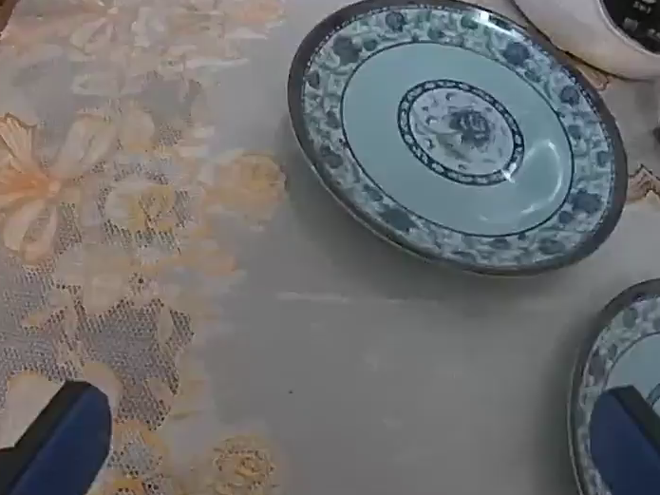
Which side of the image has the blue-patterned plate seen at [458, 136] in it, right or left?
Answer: right
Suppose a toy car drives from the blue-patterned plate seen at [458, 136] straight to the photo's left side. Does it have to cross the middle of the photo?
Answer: yes
